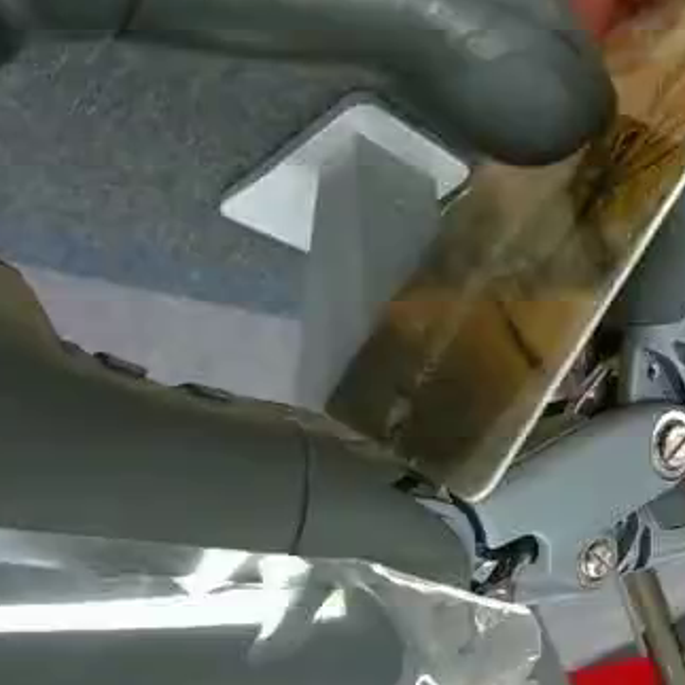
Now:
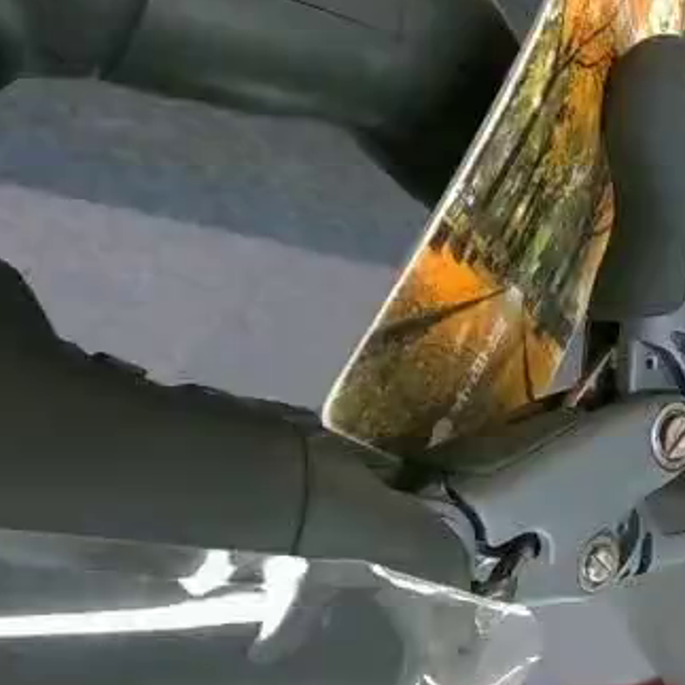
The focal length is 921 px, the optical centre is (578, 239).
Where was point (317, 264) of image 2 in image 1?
[77, 288]
